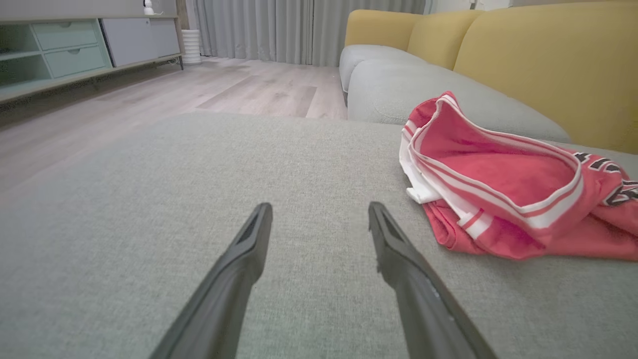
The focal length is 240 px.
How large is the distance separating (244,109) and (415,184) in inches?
61.58

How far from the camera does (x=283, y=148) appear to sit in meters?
0.315

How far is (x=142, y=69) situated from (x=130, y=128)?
64.57 inches

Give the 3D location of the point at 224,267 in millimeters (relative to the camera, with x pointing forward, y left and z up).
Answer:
(71, 28, -23)

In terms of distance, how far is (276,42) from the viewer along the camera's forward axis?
3.243 meters

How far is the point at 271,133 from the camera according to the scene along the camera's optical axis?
361 mm

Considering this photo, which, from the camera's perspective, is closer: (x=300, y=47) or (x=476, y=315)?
(x=476, y=315)

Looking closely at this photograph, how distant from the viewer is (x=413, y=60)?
1.428 metres

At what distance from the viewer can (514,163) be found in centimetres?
21.5

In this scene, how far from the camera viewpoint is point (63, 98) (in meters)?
1.571

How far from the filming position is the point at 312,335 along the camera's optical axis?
143 millimetres

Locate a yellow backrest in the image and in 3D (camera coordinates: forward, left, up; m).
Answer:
(538, 65), at (0.817, -0.772, 0.441)

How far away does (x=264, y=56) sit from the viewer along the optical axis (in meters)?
3.343

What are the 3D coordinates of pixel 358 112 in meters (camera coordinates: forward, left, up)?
(0.855, -0.139, 0.274)

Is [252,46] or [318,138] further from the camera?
[252,46]

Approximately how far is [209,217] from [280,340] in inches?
4.69

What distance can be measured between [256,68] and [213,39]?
41.22 inches
